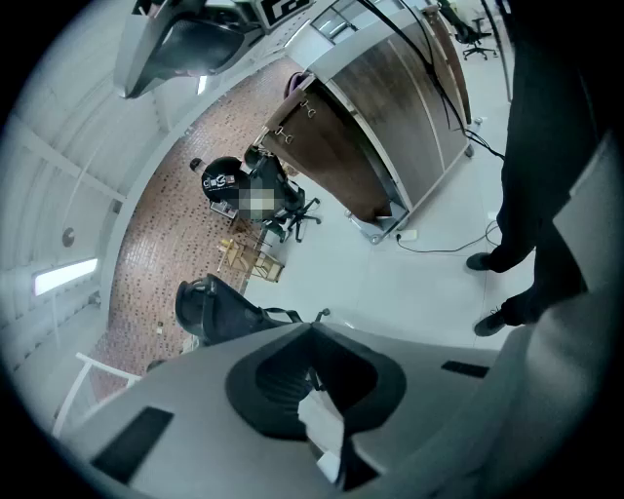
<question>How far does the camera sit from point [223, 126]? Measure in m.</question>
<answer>around 2.823 meters</answer>
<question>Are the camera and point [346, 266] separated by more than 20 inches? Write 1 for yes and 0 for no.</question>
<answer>1</answer>
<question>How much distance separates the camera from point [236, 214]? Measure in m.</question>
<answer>around 3.099 meters</answer>
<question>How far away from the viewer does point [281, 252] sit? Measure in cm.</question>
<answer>around 265.7 centimeters</answer>
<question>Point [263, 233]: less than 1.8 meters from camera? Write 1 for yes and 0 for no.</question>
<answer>0</answer>
